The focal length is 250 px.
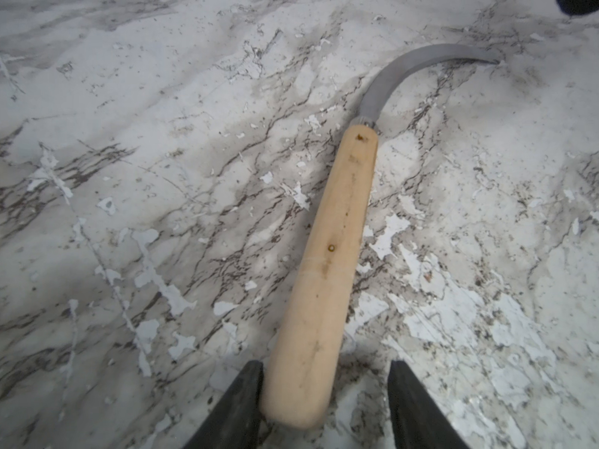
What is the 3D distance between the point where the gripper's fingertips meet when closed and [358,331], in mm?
23

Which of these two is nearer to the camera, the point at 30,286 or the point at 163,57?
the point at 30,286

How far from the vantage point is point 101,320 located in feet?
0.35

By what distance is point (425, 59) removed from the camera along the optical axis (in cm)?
17.7

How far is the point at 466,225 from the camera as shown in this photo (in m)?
0.13

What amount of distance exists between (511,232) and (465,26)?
0.19 metres

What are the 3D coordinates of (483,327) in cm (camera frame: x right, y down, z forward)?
(8.6, 4.5, 10.9)

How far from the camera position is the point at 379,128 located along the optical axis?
0.514ft

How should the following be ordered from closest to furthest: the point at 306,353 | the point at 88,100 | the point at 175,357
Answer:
1. the point at 306,353
2. the point at 175,357
3. the point at 88,100

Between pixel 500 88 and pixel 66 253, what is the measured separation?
0.927 ft

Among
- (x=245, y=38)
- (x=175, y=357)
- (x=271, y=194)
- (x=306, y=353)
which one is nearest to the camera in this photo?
(x=306, y=353)

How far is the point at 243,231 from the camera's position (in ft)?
0.41

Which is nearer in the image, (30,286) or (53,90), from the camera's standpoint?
(30,286)

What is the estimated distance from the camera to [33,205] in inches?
4.97

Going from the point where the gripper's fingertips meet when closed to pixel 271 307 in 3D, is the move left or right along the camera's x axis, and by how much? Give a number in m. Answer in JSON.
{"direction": "left", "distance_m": 0.020}

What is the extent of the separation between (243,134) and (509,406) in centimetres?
17.7

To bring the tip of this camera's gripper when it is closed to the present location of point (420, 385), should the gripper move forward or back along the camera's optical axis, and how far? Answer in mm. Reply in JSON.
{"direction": "back", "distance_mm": 19}

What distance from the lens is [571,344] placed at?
10.7cm

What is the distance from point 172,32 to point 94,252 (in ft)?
0.49

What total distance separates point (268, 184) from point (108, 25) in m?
0.16

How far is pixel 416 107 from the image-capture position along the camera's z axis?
0.17m

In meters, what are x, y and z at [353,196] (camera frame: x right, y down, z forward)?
(0.024, -0.011, 0.109)

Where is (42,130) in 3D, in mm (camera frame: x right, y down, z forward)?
(-132, -45, 144)

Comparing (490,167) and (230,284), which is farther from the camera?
(490,167)

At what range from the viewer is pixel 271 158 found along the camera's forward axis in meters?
0.14

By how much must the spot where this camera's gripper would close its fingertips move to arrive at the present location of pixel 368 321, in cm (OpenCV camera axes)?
(2.2, -1.2, 1.5)
